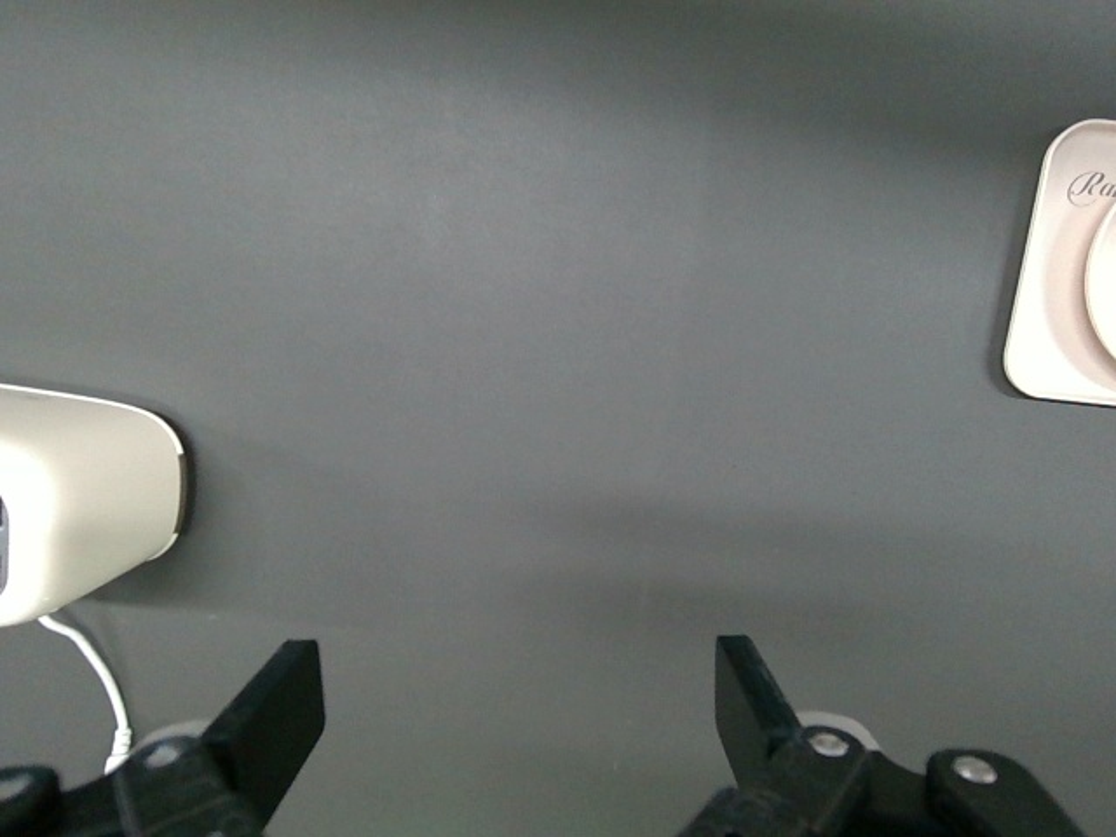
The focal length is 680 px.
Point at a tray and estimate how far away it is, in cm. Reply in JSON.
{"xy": [1045, 281], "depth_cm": 54.9}
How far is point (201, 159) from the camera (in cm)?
53.9
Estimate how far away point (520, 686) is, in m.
0.61
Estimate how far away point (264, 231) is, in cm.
54.8
